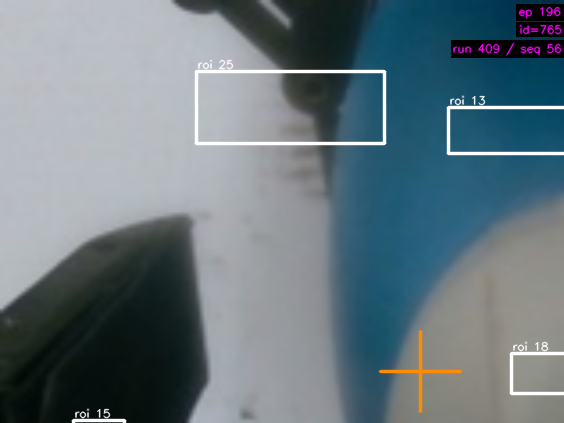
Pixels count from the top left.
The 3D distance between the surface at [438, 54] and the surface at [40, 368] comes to 5.3 centimeters.
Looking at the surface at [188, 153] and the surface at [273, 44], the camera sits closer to the surface at [273, 44].
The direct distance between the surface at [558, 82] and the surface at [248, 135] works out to 33.8 centimeters.
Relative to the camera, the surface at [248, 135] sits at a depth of 40.1 centimeters.
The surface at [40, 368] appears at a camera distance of 8.7 centimeters.
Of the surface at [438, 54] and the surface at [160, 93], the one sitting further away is the surface at [160, 93].
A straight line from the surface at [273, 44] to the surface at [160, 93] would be 32.2 centimeters long.
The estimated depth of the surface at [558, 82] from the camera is 6.6 centimeters.
